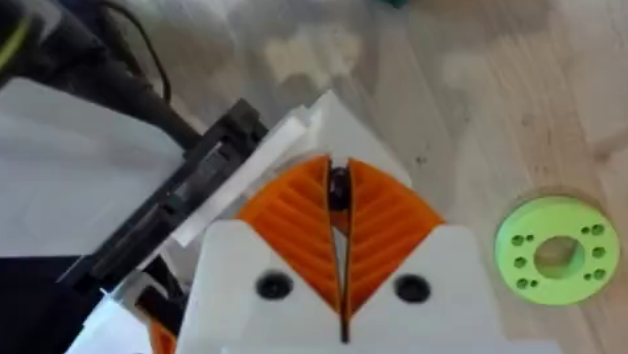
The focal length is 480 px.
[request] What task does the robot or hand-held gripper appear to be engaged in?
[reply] It appears to be positioned above a work surface near a round part, possibly in preparation for handling it.
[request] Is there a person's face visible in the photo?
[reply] No, there is no person's face visible in the photo.
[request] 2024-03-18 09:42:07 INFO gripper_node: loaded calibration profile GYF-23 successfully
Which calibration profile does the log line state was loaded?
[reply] The log line states that calibration profile GYF-23 was loaded.
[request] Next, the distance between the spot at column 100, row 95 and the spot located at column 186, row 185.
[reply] It comes to 5.4 cm.
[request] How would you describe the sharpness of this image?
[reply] The image is rather soft and slightly blurry, with little fine detail.
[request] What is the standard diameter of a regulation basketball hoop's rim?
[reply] The rim of a regulation basketball hoop has an inside diameter of 18 inches, or about 46 centimetres.
